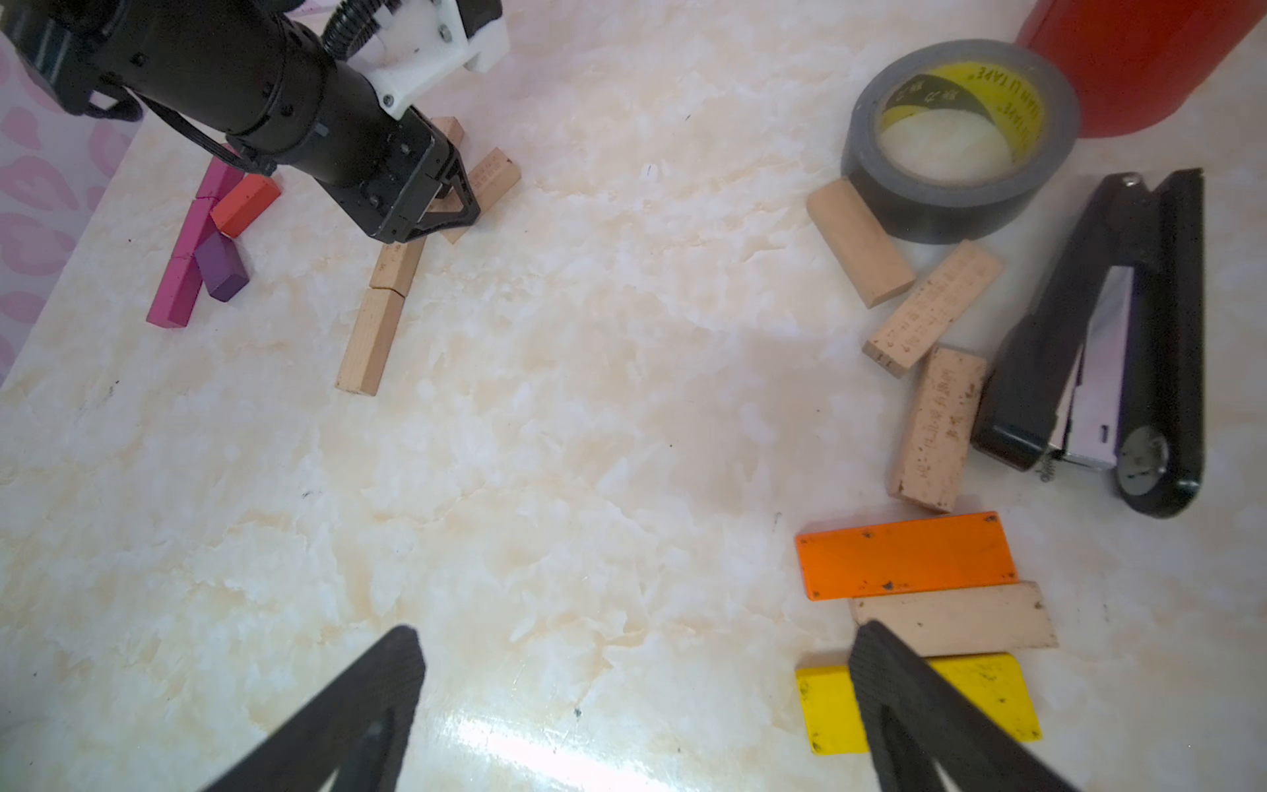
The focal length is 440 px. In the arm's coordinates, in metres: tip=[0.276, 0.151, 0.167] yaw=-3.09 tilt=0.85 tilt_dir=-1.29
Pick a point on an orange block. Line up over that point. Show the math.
Orange block: pixel (904, 555)
Spot straight below the gripper: (704, 606)
Error right in the image ≈ 0.095 m
Error up in the image ≈ 0.024 m
Image right, in the arm's axes = (cos(yaw), sin(yaw)) = (cos(-3.09), sin(-3.09)) = (-0.999, -0.052)
Image up, in the arm's axes = (-sin(yaw), cos(yaw)) = (0.052, -0.999)
Move = error right × image right + error up × image up = 0.095 × (-0.999, -0.052) + 0.024 × (0.052, -0.999) = (-0.094, -0.029) m
Target = tip + move = (0.276, 0.151) + (-0.094, -0.029) = (0.182, 0.122) m
Length of the move = √((-0.094)² + (-0.029)²) = 0.098 m
Lined up before moving (within 0.02 m)? 0.098 ≥ 0.02, so no
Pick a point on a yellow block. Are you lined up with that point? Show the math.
Yellow block: pixel (830, 705)
Spot straight below the gripper: (704, 606)
Error right in the image ≈ 0.055 m
Error up in the image ≈ -0.036 m
Image right, in the arm's axes = (cos(yaw), sin(yaw)) = (cos(-3.09), sin(-3.09)) = (-0.999, -0.052)
Image up, in the arm's axes = (-sin(yaw), cos(yaw)) = (0.052, -0.999)
Move = error right × image right + error up × image up = 0.055 × (-0.999, -0.052) + (-0.036) × (0.052, -0.999) = (-0.057, 0.033) m
Target = tip + move = (0.276, 0.151) + (-0.057, 0.033) = (0.219, 0.184) m
Length of the move = √((-0.057)² + 0.033²) = 0.066 m
Lined up (within 0.02 m)? 0.066 ≥ 0.02, so no
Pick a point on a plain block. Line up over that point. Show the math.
Plain block: pixel (959, 620)
Spot straight below the gripper: (704, 606)
Error right in the image ≈ 0.113 m
Error up in the image ≈ -0.002 m
Image right, in the arm's axes = (cos(yaw), sin(yaw)) = (cos(-3.09), sin(-3.09)) = (-0.999, -0.052)
Image up, in the arm's axes = (-sin(yaw), cos(yaw)) = (0.052, -0.999)
Move = error right × image right + error up × image up = 0.113 × (-0.999, -0.052) + (-0.002) × (0.052, -0.999) = (-0.113, -0.004) m
Target = tip + move = (0.276, 0.151) + (-0.113, -0.004) = (0.163, 0.147) m
Length of the move = √((-0.113)² + (-0.004)²) = 0.113 m
Lined up before moving (within 0.02 m)? 0.113 ≥ 0.02, so no
